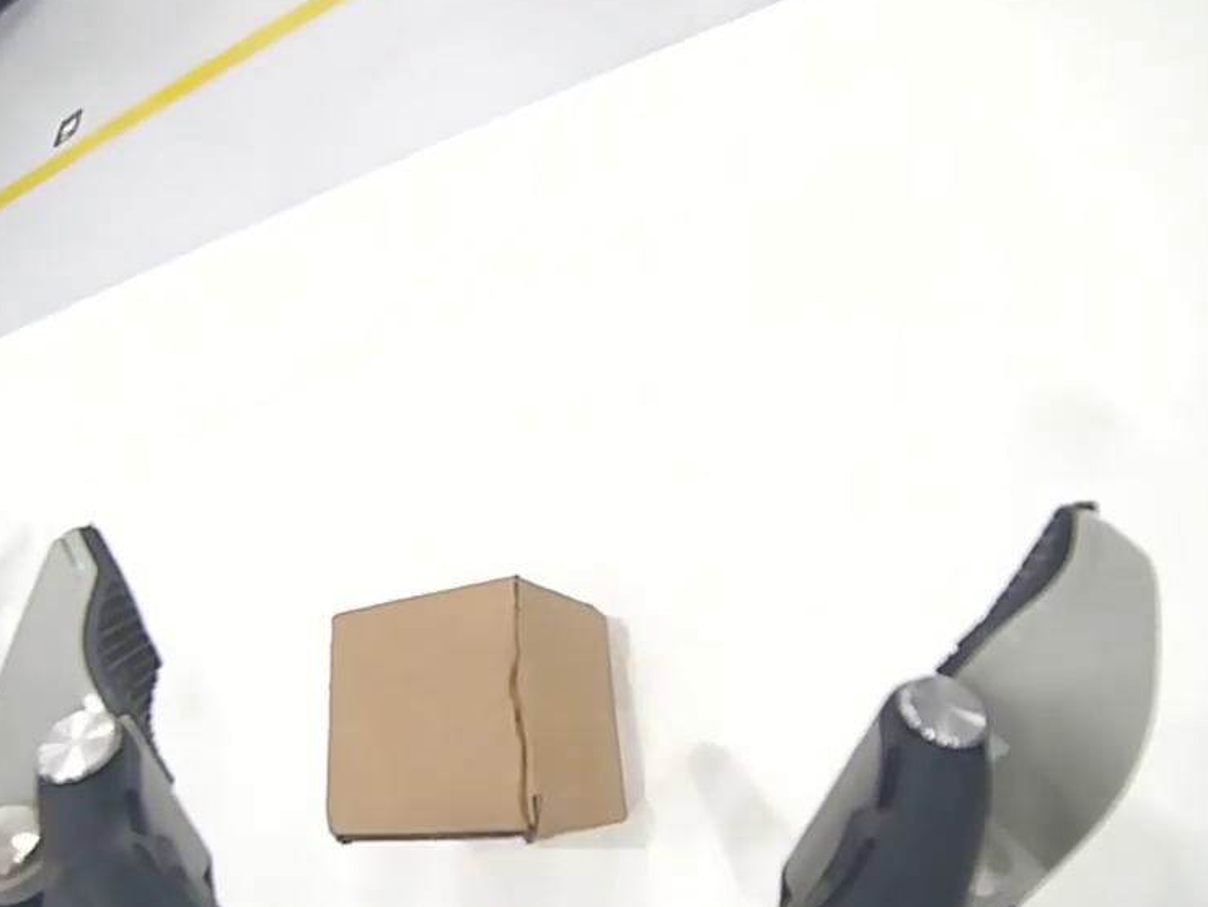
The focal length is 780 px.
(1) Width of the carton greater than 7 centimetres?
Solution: yes
